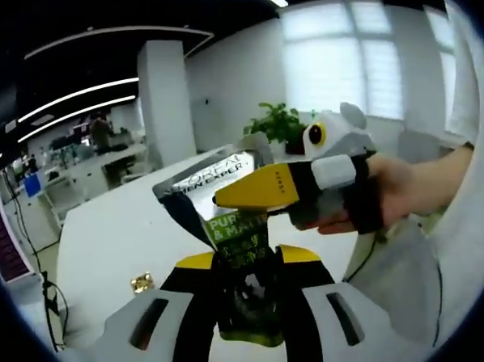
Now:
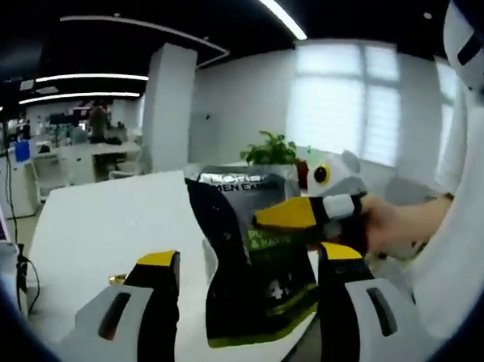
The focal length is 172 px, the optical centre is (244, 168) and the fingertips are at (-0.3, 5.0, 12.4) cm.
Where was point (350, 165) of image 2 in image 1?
[350, 118]
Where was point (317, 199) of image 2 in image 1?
[303, 164]
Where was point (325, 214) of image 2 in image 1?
[315, 184]
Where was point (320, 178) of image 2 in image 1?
[316, 138]
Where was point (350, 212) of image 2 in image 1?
[350, 178]
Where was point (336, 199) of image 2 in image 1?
[328, 162]
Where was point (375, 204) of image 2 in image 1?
[385, 165]
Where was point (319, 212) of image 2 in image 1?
[306, 182]
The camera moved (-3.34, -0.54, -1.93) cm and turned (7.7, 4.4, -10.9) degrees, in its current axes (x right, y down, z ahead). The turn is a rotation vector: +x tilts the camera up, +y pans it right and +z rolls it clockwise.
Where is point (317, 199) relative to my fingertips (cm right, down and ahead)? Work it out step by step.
Same point in image 1: (303, 164)
Lens distortion: too large to triangulate
Depth by eye ≈ 13.9 cm
Right of the camera ≈ 6.4 cm
Down from the camera ≈ 2.7 cm
Offset = (right, down, depth) − fingertips = (6.4, 2.7, 13.9) − (-0.3, 5.0, 12.4) = (6.7, -2.3, 1.5) cm
Between the fingers? no
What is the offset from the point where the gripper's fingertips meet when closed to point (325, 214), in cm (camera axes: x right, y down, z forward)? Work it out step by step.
Same point in image 1: (315, 184)
Lens distortion: too large to triangulate
Depth by eye ≈ 13.4 cm
Right of the camera ≈ 7.1 cm
Down from the camera ≈ 4.0 cm
Offset = (right, down, depth) − fingertips = (7.1, 4.0, 13.4) − (-0.3, 5.0, 12.4) = (7.4, -1.0, 1.0) cm
Between the fingers? no
